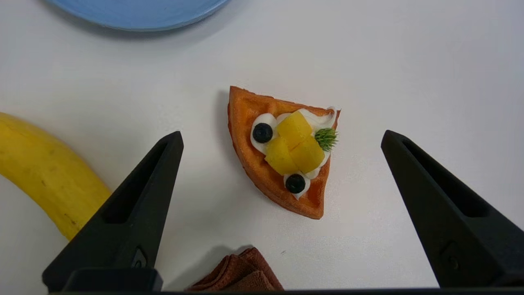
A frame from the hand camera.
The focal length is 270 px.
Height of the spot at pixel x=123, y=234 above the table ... 139 mm.
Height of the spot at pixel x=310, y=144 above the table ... 54 mm.
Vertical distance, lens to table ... 213 mm.
